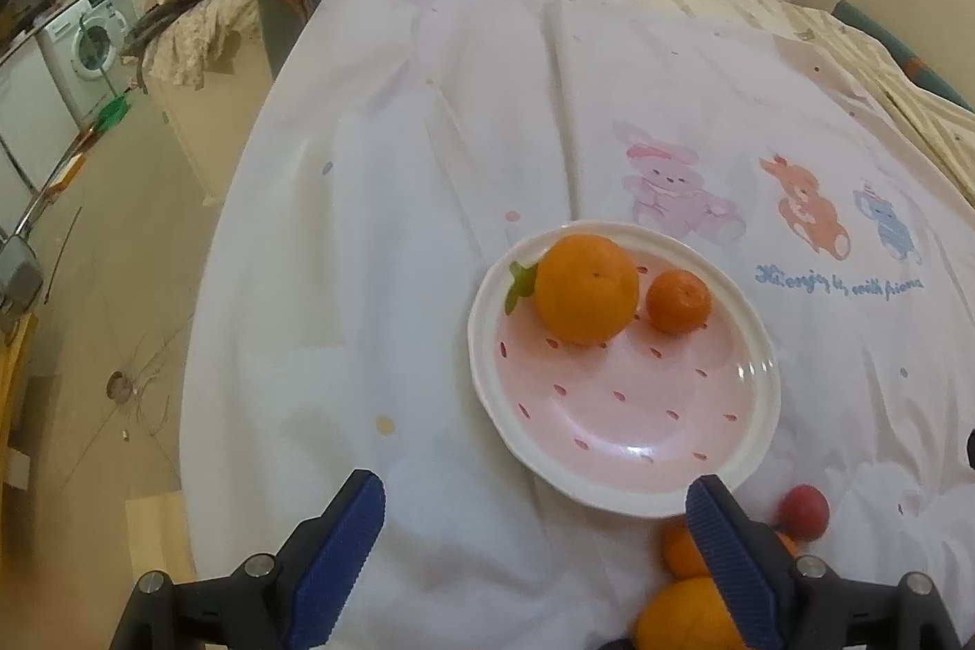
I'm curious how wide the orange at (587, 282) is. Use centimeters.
5.8 centimeters
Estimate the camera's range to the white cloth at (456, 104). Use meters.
0.328 meters
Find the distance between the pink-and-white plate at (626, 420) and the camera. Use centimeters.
24.7 centimeters
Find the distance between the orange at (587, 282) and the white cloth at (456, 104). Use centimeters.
23.6 centimeters
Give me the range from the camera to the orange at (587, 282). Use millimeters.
226 millimeters
